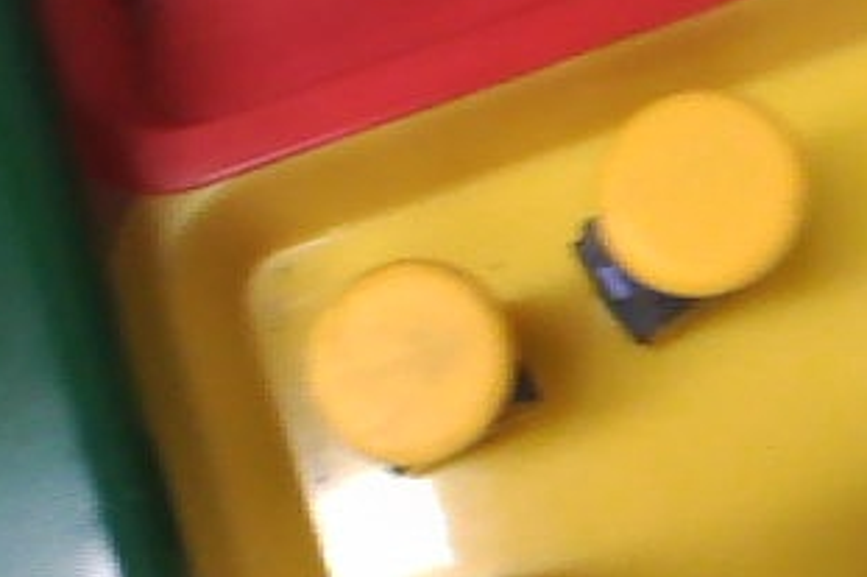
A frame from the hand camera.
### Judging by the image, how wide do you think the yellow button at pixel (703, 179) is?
3.7 centimetres

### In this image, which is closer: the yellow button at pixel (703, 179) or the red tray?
the yellow button

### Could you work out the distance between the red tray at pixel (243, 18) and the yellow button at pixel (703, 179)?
14.0 centimetres

